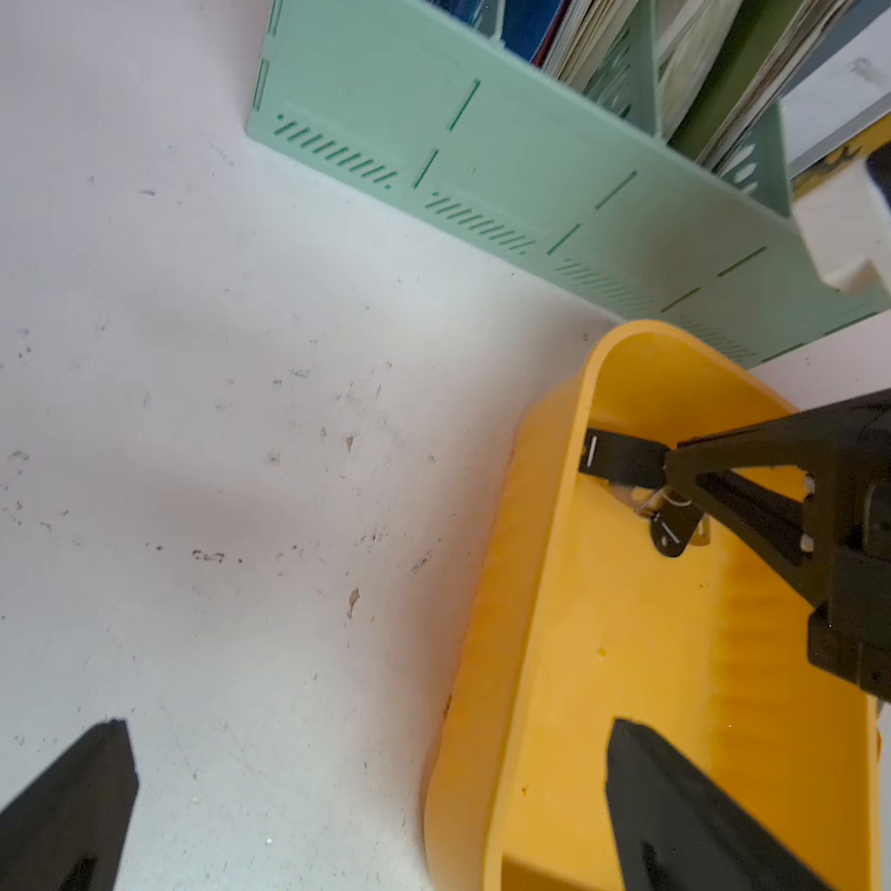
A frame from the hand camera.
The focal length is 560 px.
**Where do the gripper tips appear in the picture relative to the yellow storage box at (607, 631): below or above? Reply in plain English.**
The gripper tips appear below the yellow storage box at (607, 631) in the picture.

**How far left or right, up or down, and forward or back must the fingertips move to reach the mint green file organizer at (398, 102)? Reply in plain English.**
Looks like 1.4 centimetres right, 10.2 centimetres up and 20.6 centimetres forward.

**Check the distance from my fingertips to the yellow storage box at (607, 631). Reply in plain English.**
The yellow storage box is 20.6 centimetres away.

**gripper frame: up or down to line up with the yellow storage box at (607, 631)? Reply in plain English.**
To aim directly at the yellow storage box at (607, 631), the end effector must shift, in its own frame, down.

